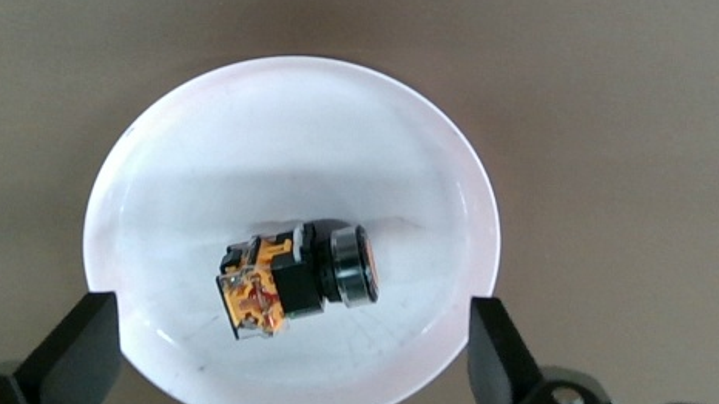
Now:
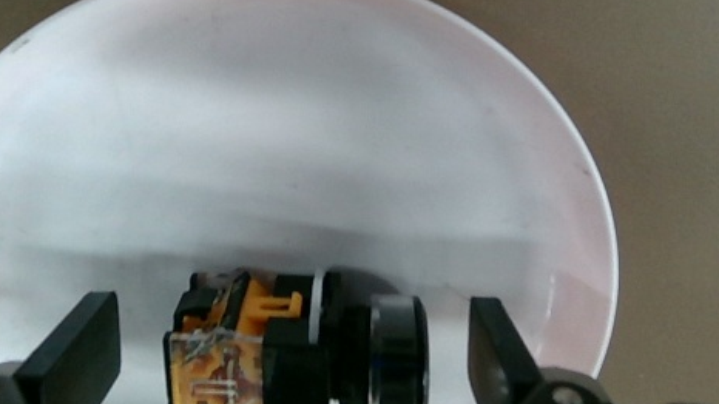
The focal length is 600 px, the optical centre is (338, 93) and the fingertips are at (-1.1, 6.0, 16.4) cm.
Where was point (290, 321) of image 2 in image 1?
[285, 254]
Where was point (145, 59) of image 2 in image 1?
[194, 123]
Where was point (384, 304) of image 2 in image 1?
[338, 234]
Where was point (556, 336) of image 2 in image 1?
[474, 232]
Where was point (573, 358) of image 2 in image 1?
[486, 245]
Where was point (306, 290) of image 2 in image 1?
[291, 237]
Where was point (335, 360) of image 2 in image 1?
[313, 268]
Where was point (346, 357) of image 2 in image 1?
[320, 267]
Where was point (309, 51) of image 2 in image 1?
[286, 99]
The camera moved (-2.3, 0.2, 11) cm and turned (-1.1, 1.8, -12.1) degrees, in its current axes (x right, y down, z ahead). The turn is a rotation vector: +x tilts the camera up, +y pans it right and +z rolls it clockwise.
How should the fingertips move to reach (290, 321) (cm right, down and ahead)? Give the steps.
Same point in image 1: (285, 254)
Lens distortion: small
Without the rotation = (285, 254) rotated by (1.1, -1.8, 12.1) degrees = (235, 226)
Shift in y = 226 - 321 = -95 px
Pixels from centre = 226 - 93 = 133 px
Depth = (focal length · move down - pixels from centre · move ahead) / shift = (600 · 0.2 - 133 · 11) / (-95) = (120 - 1463) / (-95) = -1343 / (-95) = 14.1 cm
Right of the camera = (x - centre x) · depth / focal length = (290 - 338) · 14.1 / 600 = -1.1 cm
Down from the camera = (y - centre y) · depth / focal length = (321 - 93) · 14.1 / 600 = 5.4 cm
From the fingertips = (right, down, depth) - fingertips = (-1.1, 5.4, 14.1) - (-1.1, 6.0, 16.4) = (0.0, -0.6, -2.3) cm
Between the fingers? yes
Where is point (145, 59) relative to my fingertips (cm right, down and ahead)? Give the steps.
Same point in image 1: (194, 123)
Lens distortion: small, but the point shifts too little to triangulate reliably
Depth ≈ 14.7 cm
Right of the camera = (x - centre x) · depth / focal length = (145 - 338) · 14.7 / 600 = -4.7 cm
Down from the camera = (y - centre y) · depth / focal length = (59 - 93) · 14.7 / 600 = -0.8 cm
From the fingertips = (right, down, depth) - fingertips = (-4.7, -0.8, 14.7) - (-1.1, 6.0, 16.4) = (-3.6, -6.8, -1.7) cm
Between the fingers? no
